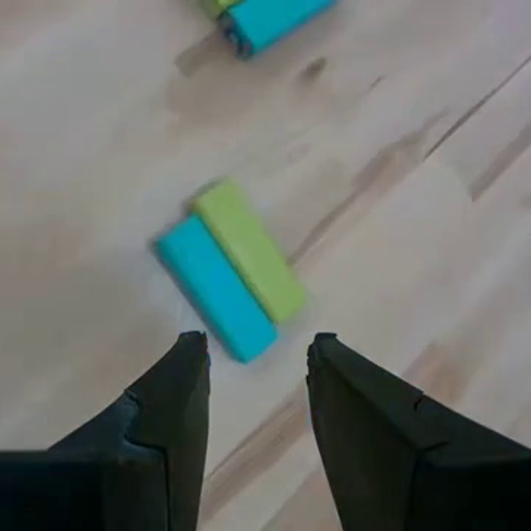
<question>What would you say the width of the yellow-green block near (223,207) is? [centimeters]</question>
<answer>2.4</answer>
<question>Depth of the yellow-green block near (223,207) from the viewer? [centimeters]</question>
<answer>23.6</answer>
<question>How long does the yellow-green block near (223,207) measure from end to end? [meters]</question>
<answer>0.077</answer>
